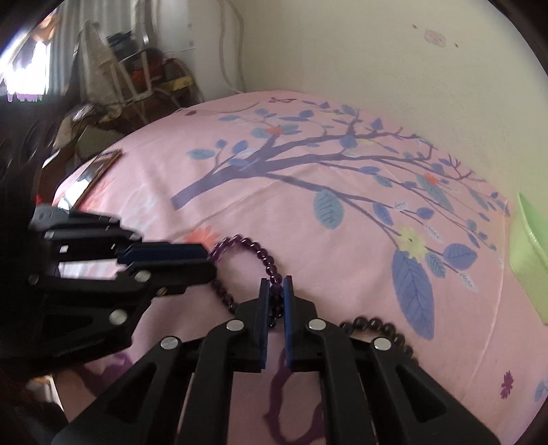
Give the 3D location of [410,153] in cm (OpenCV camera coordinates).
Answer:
(20.8, -12.4, 25.8)

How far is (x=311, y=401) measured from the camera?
85 millimetres

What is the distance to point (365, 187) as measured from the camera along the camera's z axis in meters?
0.194

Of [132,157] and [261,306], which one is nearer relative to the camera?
[261,306]

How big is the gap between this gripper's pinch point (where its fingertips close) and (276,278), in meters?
0.009

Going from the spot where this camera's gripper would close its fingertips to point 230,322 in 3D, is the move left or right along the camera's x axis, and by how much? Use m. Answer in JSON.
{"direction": "left", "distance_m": 0.020}

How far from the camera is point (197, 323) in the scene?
0.115m

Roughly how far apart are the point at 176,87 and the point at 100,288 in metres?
0.652

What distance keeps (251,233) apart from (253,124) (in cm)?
22.8

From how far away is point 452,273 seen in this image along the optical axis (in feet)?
0.416

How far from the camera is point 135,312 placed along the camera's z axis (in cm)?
7.4

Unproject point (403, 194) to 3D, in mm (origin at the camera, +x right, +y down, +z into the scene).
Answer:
(136, -42, 189)

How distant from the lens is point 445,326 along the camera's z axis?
0.101 m

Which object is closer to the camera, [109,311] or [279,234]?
[109,311]

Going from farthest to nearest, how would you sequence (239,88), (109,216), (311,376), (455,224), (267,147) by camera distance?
(239,88)
(267,147)
(455,224)
(109,216)
(311,376)

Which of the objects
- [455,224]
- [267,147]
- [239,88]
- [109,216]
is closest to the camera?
[109,216]

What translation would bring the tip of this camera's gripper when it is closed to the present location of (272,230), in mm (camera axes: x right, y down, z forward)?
(-3, -39, 31)

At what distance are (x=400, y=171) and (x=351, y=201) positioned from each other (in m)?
0.107

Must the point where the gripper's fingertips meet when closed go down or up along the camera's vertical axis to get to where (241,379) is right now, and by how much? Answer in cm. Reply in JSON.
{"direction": "down", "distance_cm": 4.3}

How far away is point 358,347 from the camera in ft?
0.232

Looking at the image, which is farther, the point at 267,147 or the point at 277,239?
the point at 267,147

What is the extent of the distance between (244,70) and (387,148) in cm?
52.3

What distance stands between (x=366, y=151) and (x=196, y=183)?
0.217m

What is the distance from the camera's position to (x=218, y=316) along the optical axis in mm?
119

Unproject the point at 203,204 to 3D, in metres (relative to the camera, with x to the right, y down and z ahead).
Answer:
(-0.065, -0.026, 0.181)

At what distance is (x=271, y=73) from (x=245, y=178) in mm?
455

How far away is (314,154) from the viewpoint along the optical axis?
234 millimetres
